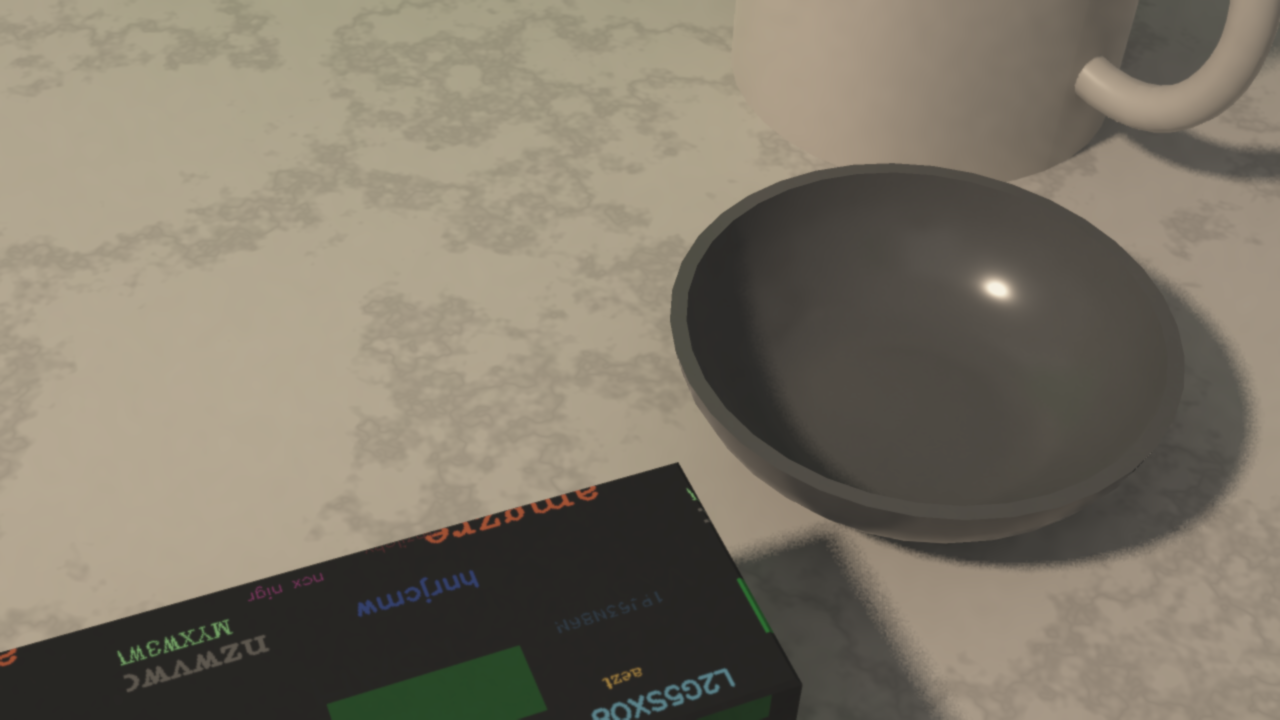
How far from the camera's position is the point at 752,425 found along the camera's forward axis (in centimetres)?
32.2

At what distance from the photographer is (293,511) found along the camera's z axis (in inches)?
12.36

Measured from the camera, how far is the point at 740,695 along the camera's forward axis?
0.796 ft

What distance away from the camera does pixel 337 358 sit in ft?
1.122

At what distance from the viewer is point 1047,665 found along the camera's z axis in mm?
296

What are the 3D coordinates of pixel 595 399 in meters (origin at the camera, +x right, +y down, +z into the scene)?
(-0.009, 0.008, 0.337)

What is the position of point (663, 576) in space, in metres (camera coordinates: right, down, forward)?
(0.003, 0.032, 0.257)

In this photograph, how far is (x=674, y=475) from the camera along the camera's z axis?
0.271 m

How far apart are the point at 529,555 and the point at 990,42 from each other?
0.543 ft

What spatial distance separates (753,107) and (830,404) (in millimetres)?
99

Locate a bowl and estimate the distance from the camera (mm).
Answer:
(925, 351), 344 mm

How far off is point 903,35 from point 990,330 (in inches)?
2.58

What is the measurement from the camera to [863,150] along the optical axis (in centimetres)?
38.5

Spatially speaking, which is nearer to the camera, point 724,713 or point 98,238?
point 724,713

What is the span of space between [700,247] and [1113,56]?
119 mm

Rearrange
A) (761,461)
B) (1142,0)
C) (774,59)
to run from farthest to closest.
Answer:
(1142,0) > (774,59) > (761,461)

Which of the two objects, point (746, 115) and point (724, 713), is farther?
point (746, 115)

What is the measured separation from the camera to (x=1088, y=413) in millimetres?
326
